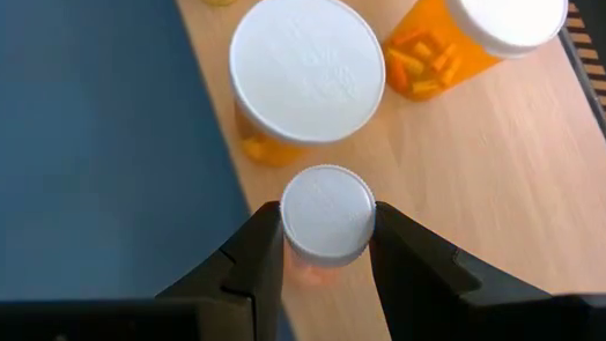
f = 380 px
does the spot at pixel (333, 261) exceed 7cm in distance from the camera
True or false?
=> True.
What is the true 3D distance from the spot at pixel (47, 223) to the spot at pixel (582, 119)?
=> 28.4cm.
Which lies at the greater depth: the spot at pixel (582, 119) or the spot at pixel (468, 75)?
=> The spot at pixel (582, 119).
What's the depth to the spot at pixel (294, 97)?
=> 10.4cm.
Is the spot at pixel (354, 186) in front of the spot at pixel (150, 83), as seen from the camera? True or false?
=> True.
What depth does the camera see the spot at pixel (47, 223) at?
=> 18.0cm.
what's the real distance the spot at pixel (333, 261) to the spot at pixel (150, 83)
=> 15.4cm.
